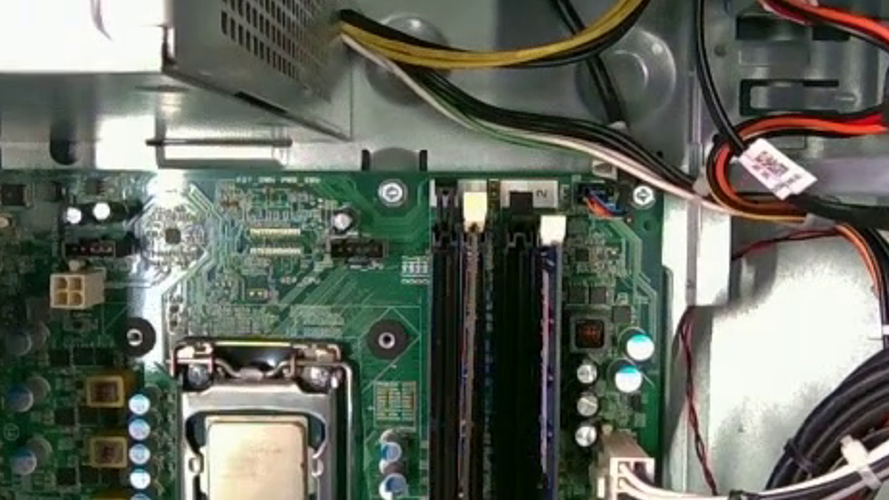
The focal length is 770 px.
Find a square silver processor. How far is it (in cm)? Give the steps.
Location: (256, 470)
Opposite edges: (204, 470), (308, 470)
Size in the image = 308 − 204 = 104 px
True size ≈ 3.0 cm
Depth = focal length × true size / size in the image = 770 × 3.0 / 104 = 22.2 cm
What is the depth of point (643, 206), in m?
0.220
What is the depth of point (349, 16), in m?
0.208
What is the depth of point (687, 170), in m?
0.230
